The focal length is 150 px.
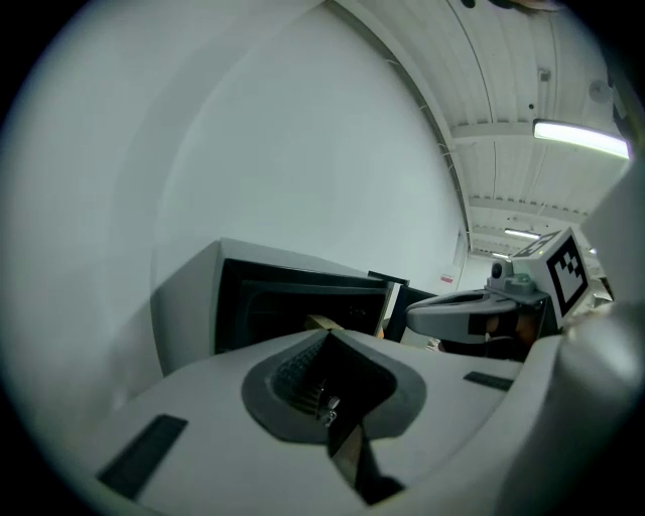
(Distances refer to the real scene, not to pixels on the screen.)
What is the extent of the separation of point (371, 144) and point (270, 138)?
1.837 feet

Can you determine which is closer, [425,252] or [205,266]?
[205,266]

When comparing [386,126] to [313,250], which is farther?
[386,126]

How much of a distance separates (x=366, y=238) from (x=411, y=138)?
1000 mm

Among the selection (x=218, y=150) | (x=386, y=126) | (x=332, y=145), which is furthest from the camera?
(x=386, y=126)

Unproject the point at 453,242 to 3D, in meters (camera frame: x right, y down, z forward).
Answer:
(2.396, -0.225, 2.357)

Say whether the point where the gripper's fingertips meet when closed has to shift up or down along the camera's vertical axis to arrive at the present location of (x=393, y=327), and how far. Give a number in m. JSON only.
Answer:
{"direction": "down", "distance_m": 0.123}

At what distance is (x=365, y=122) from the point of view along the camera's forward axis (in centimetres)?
65.4

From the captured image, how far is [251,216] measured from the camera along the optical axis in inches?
17.95

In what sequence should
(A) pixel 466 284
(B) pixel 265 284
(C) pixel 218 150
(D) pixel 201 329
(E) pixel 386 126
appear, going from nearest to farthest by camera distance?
(B) pixel 265 284
(C) pixel 218 150
(D) pixel 201 329
(E) pixel 386 126
(A) pixel 466 284

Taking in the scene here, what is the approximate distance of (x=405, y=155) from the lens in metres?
0.94

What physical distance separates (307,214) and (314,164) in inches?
7.92

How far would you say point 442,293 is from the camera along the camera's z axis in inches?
74.68

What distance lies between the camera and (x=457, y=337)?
98 millimetres

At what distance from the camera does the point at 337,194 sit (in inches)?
25.21

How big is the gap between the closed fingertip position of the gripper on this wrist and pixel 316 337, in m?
0.02

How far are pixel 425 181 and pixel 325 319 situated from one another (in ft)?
5.03

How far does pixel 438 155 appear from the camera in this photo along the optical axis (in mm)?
1405

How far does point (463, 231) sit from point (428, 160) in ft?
10.11

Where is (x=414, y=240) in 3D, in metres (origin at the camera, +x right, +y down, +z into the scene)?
(0.783, -0.123, 1.215)

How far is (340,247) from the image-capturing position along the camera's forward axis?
71.0 centimetres

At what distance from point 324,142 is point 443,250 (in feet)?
7.66

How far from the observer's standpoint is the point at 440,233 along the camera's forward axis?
1718 millimetres

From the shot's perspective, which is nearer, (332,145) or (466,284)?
(332,145)

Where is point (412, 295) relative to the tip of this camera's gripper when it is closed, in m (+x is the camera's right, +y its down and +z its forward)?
(0.195, 0.043, 0.209)

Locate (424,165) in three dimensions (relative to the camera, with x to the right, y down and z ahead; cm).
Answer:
(93.8, -83.6, 116.2)

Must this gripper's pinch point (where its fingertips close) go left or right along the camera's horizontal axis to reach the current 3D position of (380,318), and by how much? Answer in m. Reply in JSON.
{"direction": "right", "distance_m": 0.135}
